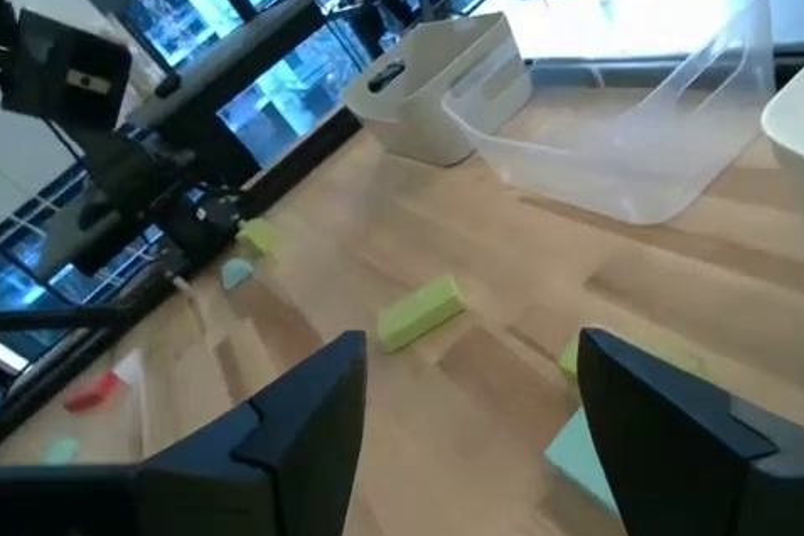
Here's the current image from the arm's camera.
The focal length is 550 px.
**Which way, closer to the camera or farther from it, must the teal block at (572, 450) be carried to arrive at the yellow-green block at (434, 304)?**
Farther

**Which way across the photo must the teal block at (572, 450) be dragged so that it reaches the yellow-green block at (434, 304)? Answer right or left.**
Left

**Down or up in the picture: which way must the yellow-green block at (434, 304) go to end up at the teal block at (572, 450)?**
Down

